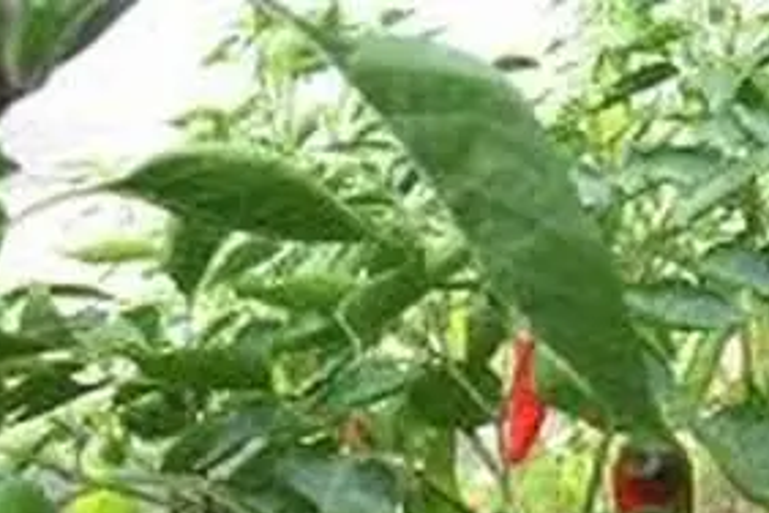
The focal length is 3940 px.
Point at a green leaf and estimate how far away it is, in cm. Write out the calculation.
Pixel: (511, 206)
Edge pixels: (385, 36), (658, 424)
Apparent size = √((658 − 385)² + (424 − 36)²) = 474 px
Real size ≈ 12.0 cm
Distance from the camera = focal length × real size ÷ apparent size = 3940 × 12.0 ÷ 474 = 99.7 cm
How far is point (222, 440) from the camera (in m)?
1.481
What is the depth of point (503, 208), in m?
0.996
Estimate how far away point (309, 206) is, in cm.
112.8
